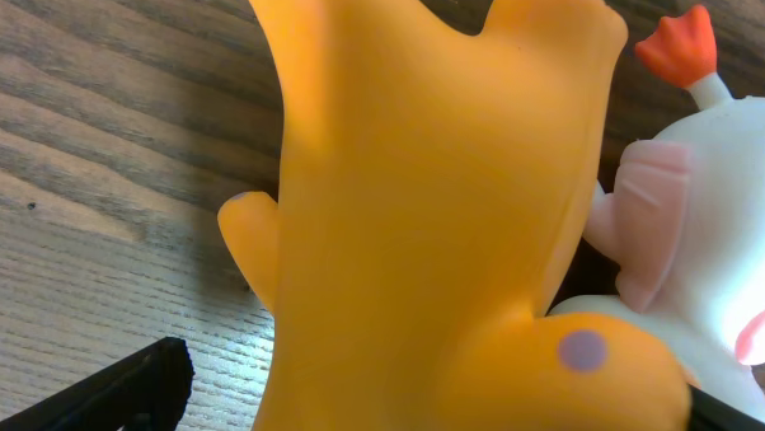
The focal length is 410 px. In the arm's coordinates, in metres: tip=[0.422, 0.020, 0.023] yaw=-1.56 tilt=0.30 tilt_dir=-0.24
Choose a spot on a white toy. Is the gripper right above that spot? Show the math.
White toy: pixel (719, 240)
Going straight down, the gripper lands at: (367, 304)
Gap right in the picture ≈ 0.074 m
Gap up in the picture ≈ 0.030 m
Picture right, in the arm's axes = (cos(yaw), sin(yaw)) = (cos(-1.56), sin(-1.56)) = (0.011, -1.000)
Picture up, in the arm's axes = (-sin(yaw), cos(yaw)) = (1.000, 0.011)
Move = gap right · picture right + gap up · picture up = 0.074 · (0.011, -1.000) + 0.030 · (1.000, 0.011) = (0.031, -0.074) m
Target = tip + move = (0.422, 0.020) + (0.031, -0.074) = (0.453, -0.054) m
Distance to move = √(0.031² + (-0.074)²) = 0.080 m
Lined up (within 0.02 m)? 0.080 ≥ 0.02, so no
